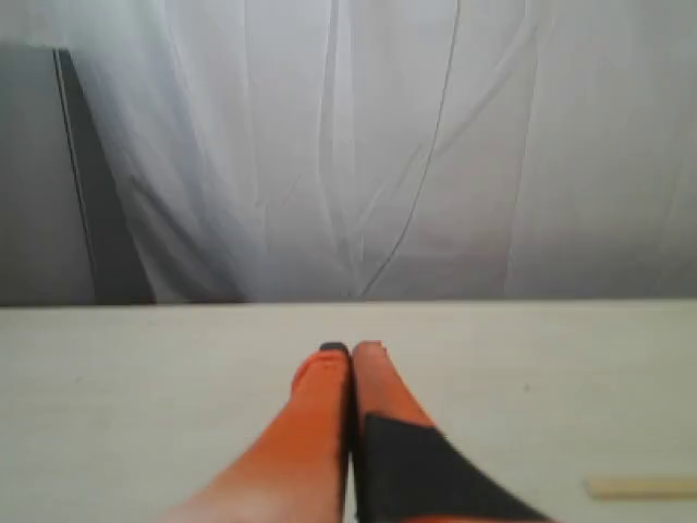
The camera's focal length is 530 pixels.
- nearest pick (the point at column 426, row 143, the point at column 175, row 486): The point at column 175, row 486.
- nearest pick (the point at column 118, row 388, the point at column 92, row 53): The point at column 118, row 388.
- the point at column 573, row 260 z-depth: 84.4cm.
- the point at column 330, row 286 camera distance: 86.0cm.
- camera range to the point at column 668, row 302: 78.1cm.
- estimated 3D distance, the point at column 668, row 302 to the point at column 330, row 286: 49.6cm.
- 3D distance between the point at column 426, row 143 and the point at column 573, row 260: 31.2cm.
